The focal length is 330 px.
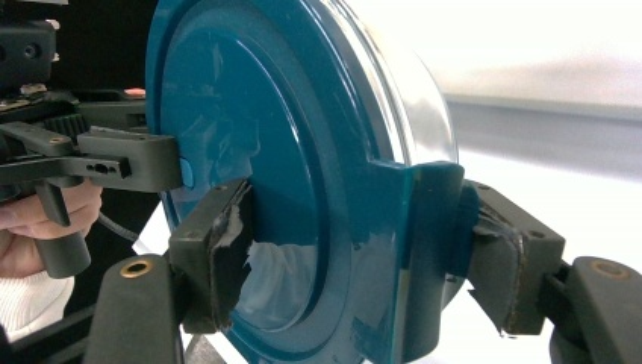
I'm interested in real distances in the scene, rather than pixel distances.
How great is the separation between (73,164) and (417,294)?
5.58 inches

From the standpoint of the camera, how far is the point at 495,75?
0.259m

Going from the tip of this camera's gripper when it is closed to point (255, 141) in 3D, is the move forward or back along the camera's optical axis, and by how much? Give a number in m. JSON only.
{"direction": "back", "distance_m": 0.022}

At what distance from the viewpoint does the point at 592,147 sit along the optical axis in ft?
0.698

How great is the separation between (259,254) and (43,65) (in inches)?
7.02

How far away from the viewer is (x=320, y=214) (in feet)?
0.252

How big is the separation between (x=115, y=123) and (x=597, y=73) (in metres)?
0.306

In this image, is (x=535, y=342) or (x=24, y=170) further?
(x=535, y=342)

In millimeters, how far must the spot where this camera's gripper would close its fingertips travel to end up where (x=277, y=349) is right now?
59

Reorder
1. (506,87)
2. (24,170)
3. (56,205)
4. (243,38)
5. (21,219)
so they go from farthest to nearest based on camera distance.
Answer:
1. (506,87)
2. (21,219)
3. (56,205)
4. (24,170)
5. (243,38)

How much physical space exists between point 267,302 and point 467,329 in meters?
0.161

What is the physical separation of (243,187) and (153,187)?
0.068 metres

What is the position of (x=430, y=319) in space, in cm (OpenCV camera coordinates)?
(2.4, 3.0, 7.1)

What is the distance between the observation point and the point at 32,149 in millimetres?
138

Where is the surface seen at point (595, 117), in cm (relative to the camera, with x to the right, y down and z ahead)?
(18.4, -4.3, 21.8)

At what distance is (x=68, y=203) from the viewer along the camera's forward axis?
0.623 ft

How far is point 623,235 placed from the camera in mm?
187

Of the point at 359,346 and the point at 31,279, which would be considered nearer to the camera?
the point at 359,346

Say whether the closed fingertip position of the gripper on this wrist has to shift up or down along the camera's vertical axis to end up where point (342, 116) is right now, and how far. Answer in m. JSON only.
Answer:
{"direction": "up", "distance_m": 0.020}

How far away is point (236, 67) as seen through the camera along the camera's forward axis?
0.090 metres

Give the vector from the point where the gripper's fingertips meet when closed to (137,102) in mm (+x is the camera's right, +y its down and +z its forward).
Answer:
(-121, -55, 87)

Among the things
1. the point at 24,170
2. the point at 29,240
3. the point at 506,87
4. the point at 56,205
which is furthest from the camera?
the point at 506,87

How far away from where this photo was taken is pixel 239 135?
3.75 inches

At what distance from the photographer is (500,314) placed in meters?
0.071

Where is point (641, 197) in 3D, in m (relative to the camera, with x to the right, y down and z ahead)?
(0.186, 0.009, 0.190)

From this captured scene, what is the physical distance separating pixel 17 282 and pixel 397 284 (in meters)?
0.291

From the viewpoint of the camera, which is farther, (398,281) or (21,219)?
(21,219)
